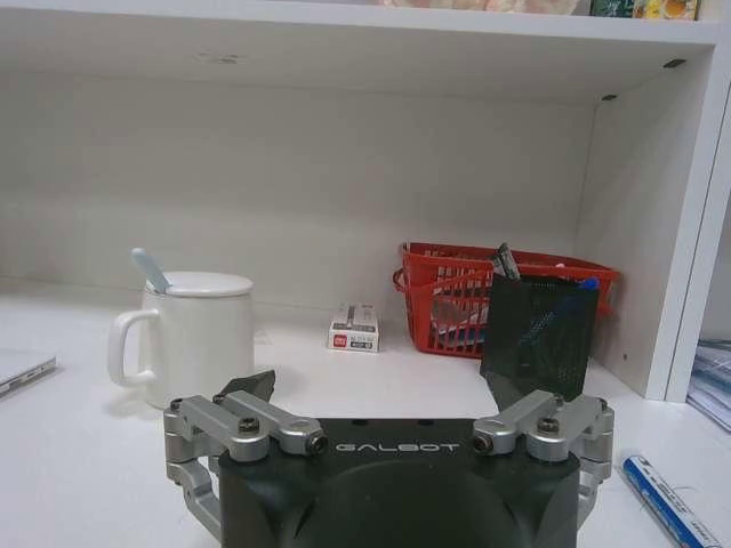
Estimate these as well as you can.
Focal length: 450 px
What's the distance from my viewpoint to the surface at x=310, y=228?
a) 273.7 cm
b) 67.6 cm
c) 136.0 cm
b)

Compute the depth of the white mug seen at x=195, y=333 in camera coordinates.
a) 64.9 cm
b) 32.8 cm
b)

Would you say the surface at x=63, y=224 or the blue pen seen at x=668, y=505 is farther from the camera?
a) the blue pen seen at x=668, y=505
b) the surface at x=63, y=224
b)

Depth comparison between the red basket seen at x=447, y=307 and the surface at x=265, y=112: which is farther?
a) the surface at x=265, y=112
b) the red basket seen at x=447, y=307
a)

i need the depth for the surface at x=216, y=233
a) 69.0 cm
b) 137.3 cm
a)

